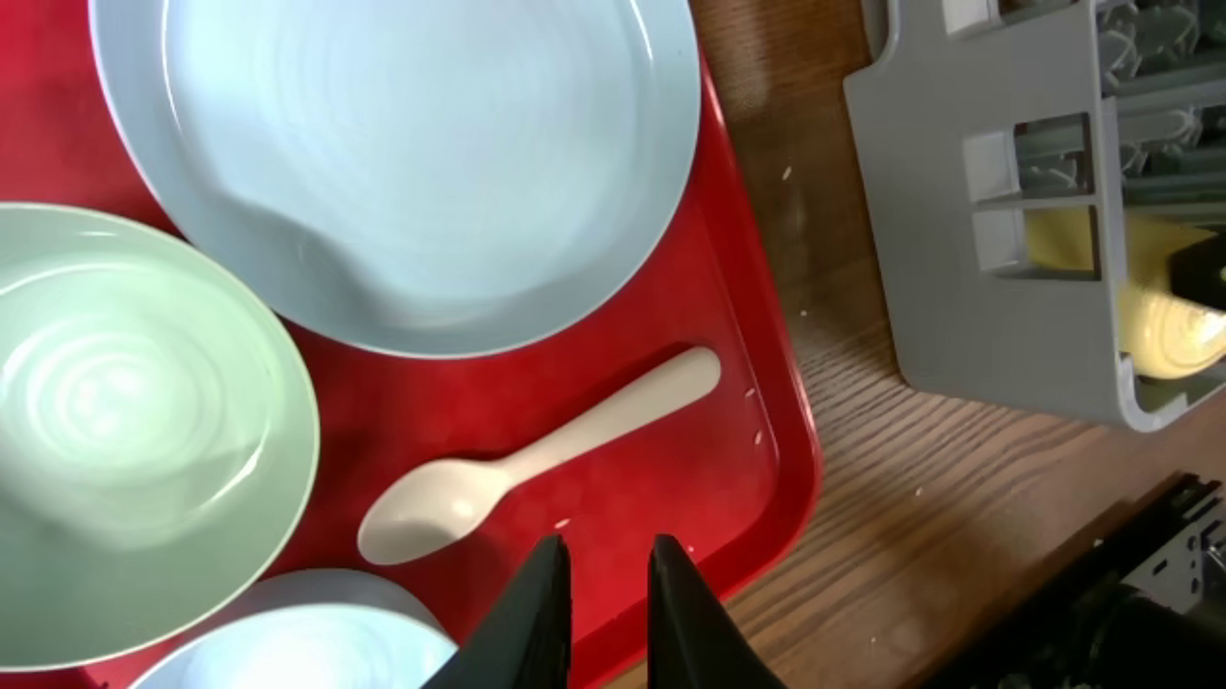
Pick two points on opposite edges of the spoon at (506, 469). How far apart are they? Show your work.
True span ≈ 15.8 cm
Edge pixels: (356, 544), (719, 363)
Apparent span = √((719 - 356)² + (544 - 363)²) = 406 px
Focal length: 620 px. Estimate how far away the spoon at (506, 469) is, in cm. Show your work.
Depth = focal length · true span / apparent span = 620 · 15.8 / 406 = 24.1 cm
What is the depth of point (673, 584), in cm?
7.5
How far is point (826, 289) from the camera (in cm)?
29.5
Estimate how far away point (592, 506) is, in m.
0.26
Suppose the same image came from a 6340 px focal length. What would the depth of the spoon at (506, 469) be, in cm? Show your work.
Depth = focal length · true span / apparent span = 6340 · 15.8 / 406 = 246.7 cm
